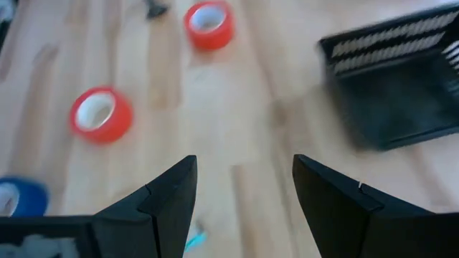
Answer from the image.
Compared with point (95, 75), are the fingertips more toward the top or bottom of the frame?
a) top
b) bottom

b

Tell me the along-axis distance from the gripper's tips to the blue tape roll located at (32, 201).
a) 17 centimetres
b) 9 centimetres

b

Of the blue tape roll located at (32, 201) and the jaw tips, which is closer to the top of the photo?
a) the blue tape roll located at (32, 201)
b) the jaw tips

b

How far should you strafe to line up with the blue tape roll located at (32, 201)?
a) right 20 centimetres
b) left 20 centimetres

b

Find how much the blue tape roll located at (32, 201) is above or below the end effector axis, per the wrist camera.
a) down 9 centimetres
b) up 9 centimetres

a

